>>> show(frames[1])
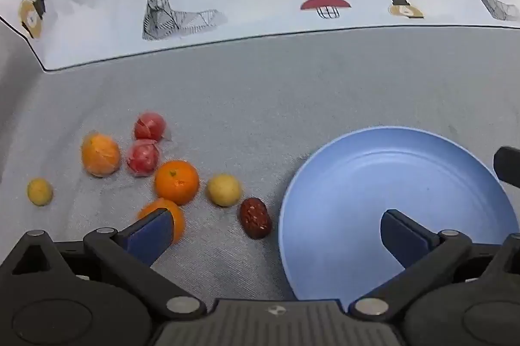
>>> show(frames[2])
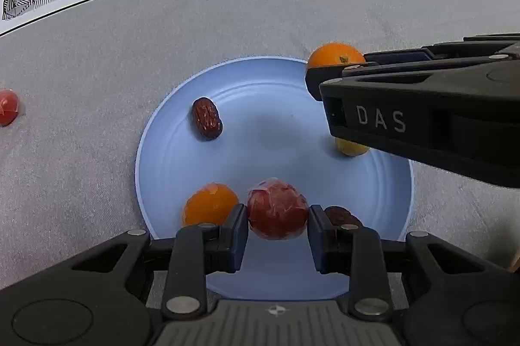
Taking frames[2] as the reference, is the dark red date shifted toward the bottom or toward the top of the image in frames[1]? toward the bottom
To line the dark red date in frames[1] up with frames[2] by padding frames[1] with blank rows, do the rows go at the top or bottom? bottom
